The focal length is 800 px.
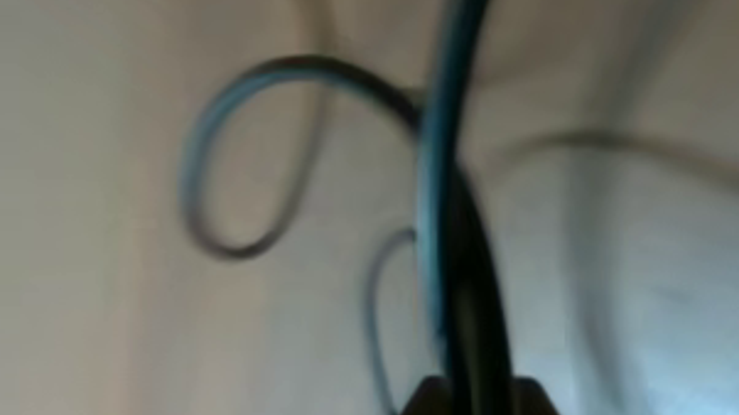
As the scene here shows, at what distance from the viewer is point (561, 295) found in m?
0.205

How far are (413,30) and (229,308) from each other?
0.222 meters

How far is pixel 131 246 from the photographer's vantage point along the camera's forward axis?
54.6 cm

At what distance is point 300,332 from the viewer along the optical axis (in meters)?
0.349

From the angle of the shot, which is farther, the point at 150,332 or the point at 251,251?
the point at 150,332

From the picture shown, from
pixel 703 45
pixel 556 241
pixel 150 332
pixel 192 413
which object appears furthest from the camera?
pixel 150 332

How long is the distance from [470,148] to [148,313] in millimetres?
367

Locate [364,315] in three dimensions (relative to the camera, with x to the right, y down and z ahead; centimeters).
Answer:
(-0.1, 3.8, 29.7)

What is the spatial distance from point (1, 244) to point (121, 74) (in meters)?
0.141

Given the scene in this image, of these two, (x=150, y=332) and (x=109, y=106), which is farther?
(x=150, y=332)

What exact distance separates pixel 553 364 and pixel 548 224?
0.039 metres

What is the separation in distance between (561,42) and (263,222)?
199 mm

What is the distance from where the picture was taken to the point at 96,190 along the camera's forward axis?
0.548 metres

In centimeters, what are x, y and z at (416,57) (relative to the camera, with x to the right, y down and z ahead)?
(1.4, -4.5, 23.8)

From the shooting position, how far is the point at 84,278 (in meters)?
0.601

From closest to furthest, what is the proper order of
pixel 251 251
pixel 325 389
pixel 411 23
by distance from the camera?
pixel 411 23, pixel 325 389, pixel 251 251

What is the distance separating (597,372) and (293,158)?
163 mm

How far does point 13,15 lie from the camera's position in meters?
0.439

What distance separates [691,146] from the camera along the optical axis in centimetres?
16.0

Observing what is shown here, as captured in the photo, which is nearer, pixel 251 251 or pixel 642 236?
pixel 642 236

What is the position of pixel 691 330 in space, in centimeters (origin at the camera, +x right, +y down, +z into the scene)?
(7.1, 2.7, 17.0)

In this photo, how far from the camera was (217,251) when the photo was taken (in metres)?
0.415

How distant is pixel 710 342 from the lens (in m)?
0.167
